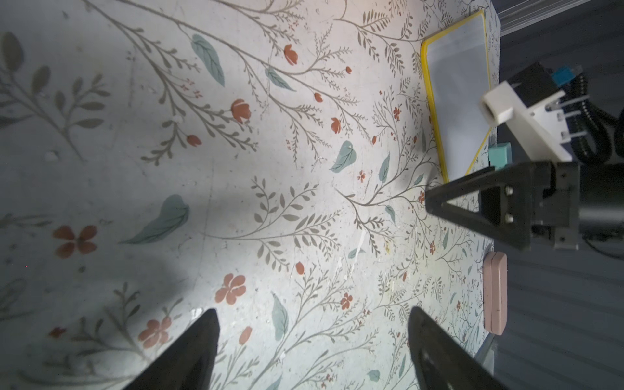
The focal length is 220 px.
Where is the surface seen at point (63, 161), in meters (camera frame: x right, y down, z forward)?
(-0.091, -0.012, 0.080)

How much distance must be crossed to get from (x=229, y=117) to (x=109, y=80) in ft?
0.16

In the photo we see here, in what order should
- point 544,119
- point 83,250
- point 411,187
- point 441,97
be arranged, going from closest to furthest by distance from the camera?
point 83,250, point 544,119, point 411,187, point 441,97

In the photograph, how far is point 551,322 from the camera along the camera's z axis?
50.3 cm

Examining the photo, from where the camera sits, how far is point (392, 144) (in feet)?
0.74

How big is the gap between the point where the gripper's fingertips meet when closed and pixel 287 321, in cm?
6.2

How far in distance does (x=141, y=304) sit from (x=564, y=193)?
26.7 cm

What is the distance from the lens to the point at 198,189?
0.11 meters

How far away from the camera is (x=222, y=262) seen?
4.67 inches

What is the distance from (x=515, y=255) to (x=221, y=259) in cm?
71.5

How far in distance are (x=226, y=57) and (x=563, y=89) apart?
0.28 metres

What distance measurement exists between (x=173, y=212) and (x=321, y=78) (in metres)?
0.13

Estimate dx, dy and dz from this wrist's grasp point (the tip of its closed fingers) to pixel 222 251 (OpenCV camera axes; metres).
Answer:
(-0.048, -0.022, 0.023)

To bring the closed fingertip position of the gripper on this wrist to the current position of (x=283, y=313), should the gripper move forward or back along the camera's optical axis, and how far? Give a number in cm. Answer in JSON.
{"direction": "forward", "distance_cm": 5.0}

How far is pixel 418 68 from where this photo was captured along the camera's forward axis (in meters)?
0.26

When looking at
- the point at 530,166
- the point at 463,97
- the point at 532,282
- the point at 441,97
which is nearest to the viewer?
the point at 530,166

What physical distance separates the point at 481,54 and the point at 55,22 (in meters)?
0.58

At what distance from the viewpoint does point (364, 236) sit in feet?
0.66

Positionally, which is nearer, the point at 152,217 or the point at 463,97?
the point at 152,217

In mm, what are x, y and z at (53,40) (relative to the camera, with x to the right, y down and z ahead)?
(-92, -52, 78)

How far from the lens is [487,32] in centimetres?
44.6

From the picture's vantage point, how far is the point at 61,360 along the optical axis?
0.08 m

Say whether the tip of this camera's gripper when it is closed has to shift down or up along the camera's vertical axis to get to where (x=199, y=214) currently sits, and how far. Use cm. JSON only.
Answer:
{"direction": "up", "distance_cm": 4.1}

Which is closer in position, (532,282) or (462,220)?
(462,220)

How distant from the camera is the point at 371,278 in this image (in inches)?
8.24

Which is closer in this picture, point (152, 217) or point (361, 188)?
point (152, 217)

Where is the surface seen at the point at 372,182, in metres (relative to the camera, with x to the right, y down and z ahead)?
(0.057, -0.011, 0.206)
